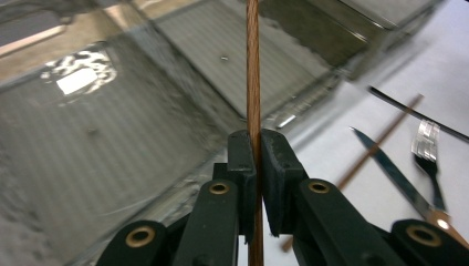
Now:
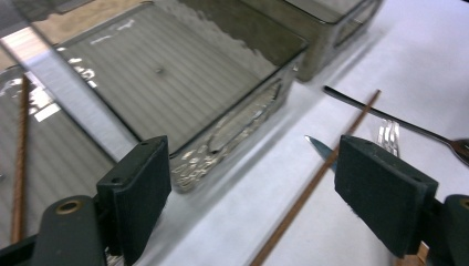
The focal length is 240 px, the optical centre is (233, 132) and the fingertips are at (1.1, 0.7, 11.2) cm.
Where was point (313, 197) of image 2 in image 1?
[357, 180]
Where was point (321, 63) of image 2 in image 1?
[368, 65]
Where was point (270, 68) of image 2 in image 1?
[324, 65]
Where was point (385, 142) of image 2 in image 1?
[424, 141]
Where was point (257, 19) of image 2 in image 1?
[320, 19]
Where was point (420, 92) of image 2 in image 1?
[459, 100]
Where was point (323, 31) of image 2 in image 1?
[379, 36]
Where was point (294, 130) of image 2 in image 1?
[341, 121]
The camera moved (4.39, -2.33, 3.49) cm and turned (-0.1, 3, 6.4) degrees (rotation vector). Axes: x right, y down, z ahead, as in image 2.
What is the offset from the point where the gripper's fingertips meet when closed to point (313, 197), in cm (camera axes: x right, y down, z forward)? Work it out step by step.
In image 1: (357, 180)
Lens distortion: small
With the camera's turn undone = (357, 180) rotated by (0.1, -3, -6.4) degrees = (346, 165)
Parallax in x = 346 − 313 = 33 px
Pixels from centre = 346 − 233 = 113 px
Depth = (focal length × move right − pixels from centre × move ahead) / parallax = (240 × 4.39 − 113 × 3.49) / 33 = (1053.6 − 394.37) / 33 = 659.23 / 33 = 20.0 cm
Right of the camera = (x − centre x) × depth / focal length = (313 − 233) × 20.0 / 240 = 6.7 cm
Down from the camera = (y − centre y) × depth / focal length = (197 − 132) × 20.0 / 240 = 5.4 cm
From the fingertips = (right, down, depth) − fingertips = (6.7, 5.4, 20.0) − (1.1, 0.7, 11.2) = (5.6, 4.7, 8.8) cm
Between the fingers? no
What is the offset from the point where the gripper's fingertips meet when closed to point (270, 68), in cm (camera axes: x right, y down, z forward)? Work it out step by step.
In image 1: (324, 65)
Lens distortion: small
With the camera's turn undone = (324, 65) rotated by (0.1, -3, -6.4) degrees = (302, 57)
Parallax in x = 302 − 270 = 32 px
Pixels from centre = 302 − 233 = 69 px
Depth = (focal length × move right − pixels from centre × move ahead) / parallax = (240 × 4.39 − 69 × 3.49) / 32 = (1053.6 − 240.81) / 32 = 812.79 / 32 = 25.4 cm
Right of the camera = (x − centre x) × depth / focal length = (270 − 233) × 25.4 / 240 = 3.9 cm
Down from the camera = (y − centre y) × depth / focal length = (68 − 132) × 25.4 / 240 = -6.8 cm
From the fingertips = (right, down, depth) − fingertips = (3.9, -6.8, 25.4) − (1.1, 0.7, 11.2) = (2.8, -7.5, 14.2) cm
Between the fingers? no
